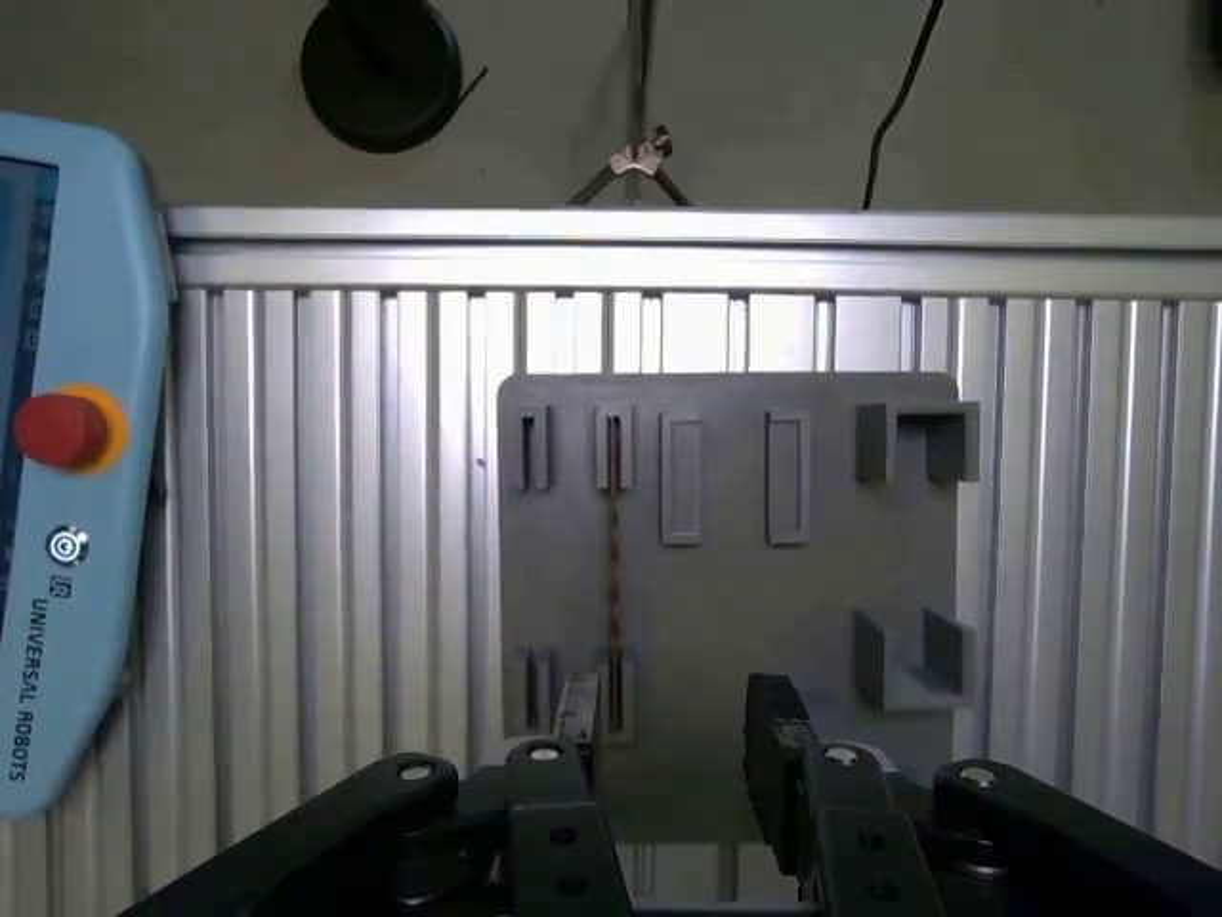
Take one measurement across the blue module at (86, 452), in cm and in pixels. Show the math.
True span ~ 25.9 cm
Edge pixels: (86, 128), (86, 747)
Apparent span = 747 - 128 = 619 px
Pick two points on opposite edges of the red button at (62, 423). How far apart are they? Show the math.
True span ~ 2.8 cm
Edge pixels: (55, 467), (67, 396)
Apparent span = sqrt((67 - 55)**2 + (467 - 396)**2) = 72 px
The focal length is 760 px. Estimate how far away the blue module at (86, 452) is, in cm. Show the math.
Depth = focal length * true span / apparent span = 760 * 25.9 / 619 = 31.8 cm
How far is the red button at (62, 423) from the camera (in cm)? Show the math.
Depth = focal length * true span / apparent span = 760 * 2.8 / 72 = 29.6 cm
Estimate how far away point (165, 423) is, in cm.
34.1
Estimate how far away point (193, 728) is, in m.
0.348
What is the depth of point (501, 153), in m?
1.121
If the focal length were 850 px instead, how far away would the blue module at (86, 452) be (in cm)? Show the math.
Depth = focal length * true span / apparent span = 850 * 25.9 / 619 = 35.6 cm
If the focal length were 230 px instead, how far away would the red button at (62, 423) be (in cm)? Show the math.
Depth = focal length * true span / apparent span = 230 * 2.8 / 72 = 8.9 cm
